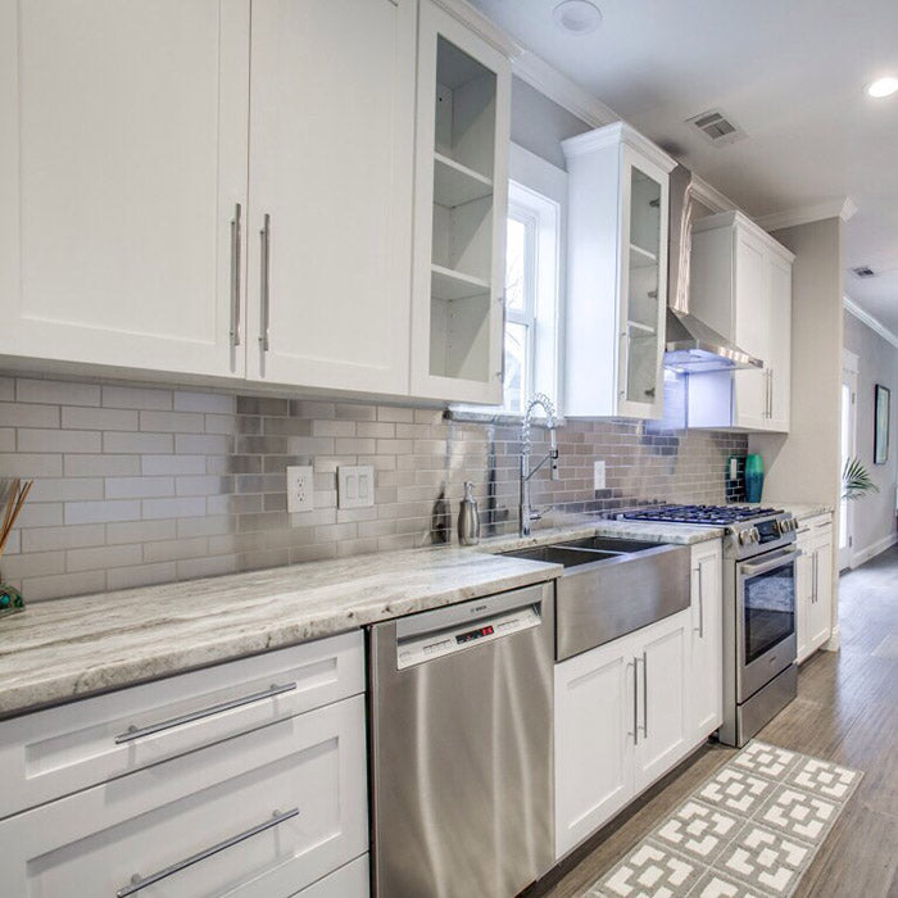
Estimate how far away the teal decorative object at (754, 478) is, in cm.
436.7
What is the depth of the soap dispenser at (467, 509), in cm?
220.9
